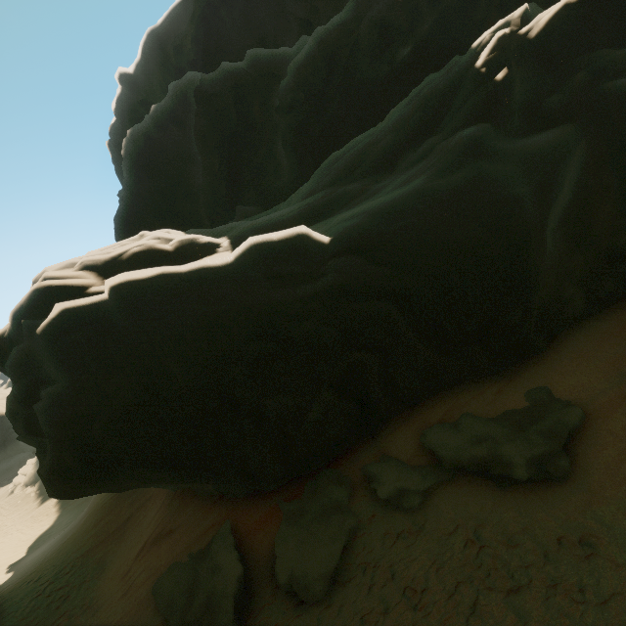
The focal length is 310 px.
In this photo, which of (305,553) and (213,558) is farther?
(213,558)

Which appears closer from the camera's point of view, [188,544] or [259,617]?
[259,617]

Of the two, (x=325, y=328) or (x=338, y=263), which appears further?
(x=325, y=328)

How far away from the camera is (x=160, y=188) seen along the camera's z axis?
24859 millimetres

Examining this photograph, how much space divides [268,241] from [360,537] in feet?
25.4

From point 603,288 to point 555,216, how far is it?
8.19ft

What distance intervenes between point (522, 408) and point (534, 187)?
5531 mm

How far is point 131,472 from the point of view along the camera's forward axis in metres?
9.12

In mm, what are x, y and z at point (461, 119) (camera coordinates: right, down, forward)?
(4561, -5945, 9633)

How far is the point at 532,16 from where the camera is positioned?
37.7ft

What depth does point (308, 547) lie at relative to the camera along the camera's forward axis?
816 centimetres

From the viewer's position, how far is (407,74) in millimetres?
17562

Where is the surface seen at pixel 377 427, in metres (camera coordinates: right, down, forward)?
(2.21, 3.96, 10.77)

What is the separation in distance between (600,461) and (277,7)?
51.5m

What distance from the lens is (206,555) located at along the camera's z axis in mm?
9102

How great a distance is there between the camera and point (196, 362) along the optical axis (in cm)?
801

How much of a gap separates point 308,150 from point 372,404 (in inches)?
700

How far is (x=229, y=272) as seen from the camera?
7.24m

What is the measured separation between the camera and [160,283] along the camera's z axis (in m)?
7.42

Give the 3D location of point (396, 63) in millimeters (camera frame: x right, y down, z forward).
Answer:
(4935, -14746, 18469)

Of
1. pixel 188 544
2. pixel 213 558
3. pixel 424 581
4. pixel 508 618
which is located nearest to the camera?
pixel 508 618

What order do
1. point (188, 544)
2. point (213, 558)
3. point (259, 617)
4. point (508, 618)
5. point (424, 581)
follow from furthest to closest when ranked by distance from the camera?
point (188, 544)
point (213, 558)
point (259, 617)
point (424, 581)
point (508, 618)

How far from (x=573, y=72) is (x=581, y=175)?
3.17m
